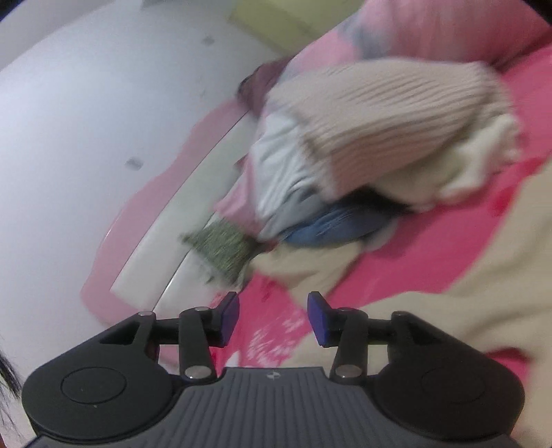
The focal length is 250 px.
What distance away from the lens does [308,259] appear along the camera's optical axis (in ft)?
1.748

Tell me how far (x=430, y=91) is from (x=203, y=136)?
46.16 inches

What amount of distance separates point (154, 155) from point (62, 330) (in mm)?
923

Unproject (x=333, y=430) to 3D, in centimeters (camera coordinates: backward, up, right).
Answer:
(-3.9, -3.8, 1.2)

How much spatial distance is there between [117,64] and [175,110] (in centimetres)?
59.2

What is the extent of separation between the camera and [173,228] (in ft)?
3.435

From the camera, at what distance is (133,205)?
1.009 m

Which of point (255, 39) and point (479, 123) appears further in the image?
point (255, 39)

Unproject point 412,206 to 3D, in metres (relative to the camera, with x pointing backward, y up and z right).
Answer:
(-0.423, 0.057, 0.253)

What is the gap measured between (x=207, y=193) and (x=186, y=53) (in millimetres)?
1173

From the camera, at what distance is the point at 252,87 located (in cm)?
111.9

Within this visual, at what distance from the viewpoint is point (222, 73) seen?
1506mm

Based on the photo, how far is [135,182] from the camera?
1.062m

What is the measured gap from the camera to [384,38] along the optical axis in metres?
0.383

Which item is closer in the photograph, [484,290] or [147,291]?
[484,290]

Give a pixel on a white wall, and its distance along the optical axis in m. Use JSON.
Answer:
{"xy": [86, 121], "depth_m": 0.985}

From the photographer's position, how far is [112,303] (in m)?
0.873

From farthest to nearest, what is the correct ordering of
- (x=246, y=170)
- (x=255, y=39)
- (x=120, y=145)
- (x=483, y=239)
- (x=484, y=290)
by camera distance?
1. (x=255, y=39)
2. (x=120, y=145)
3. (x=246, y=170)
4. (x=483, y=239)
5. (x=484, y=290)
